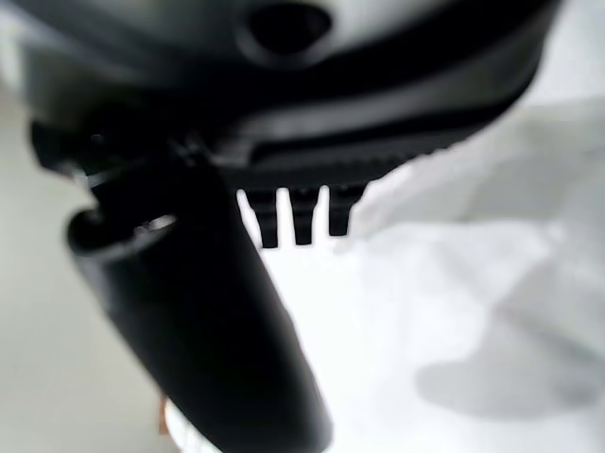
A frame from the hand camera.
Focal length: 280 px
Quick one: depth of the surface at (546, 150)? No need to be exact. 5 inches.
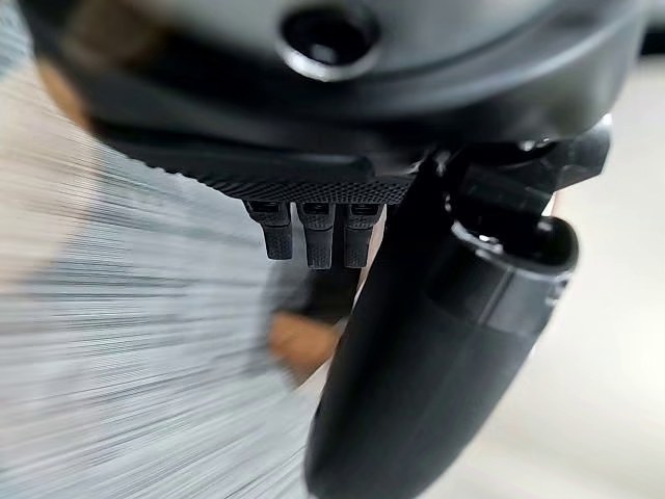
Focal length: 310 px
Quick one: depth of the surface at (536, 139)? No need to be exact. 2 inches.
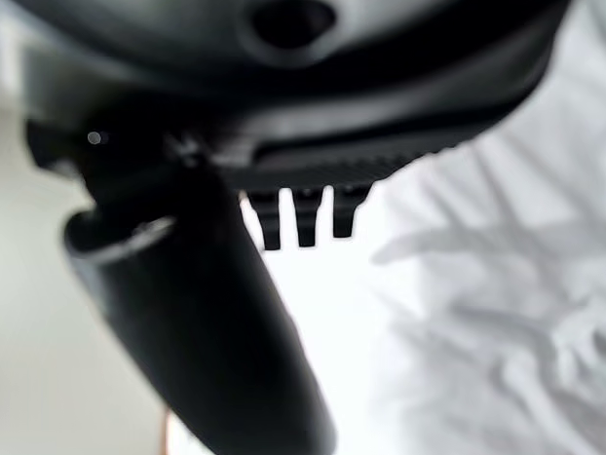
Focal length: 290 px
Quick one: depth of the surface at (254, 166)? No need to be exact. 3 inches.
